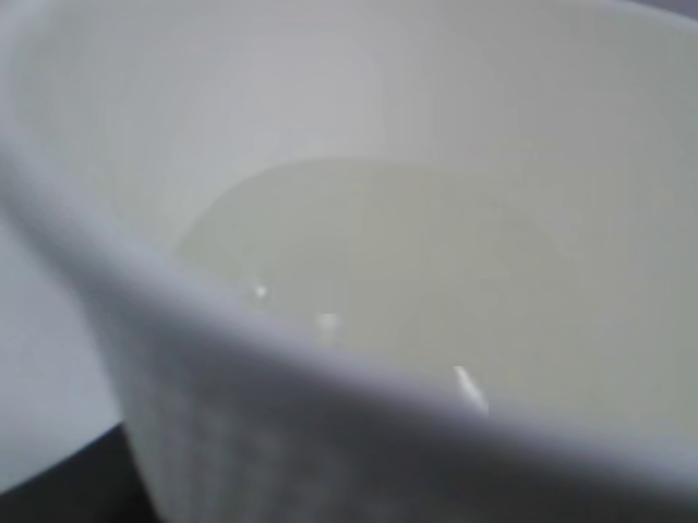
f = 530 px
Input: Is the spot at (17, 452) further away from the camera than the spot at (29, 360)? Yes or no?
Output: No.
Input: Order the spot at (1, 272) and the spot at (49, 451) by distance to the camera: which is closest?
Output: The spot at (49, 451).
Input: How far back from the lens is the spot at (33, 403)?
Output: 0.220 meters.
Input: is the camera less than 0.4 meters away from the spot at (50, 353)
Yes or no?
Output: Yes.
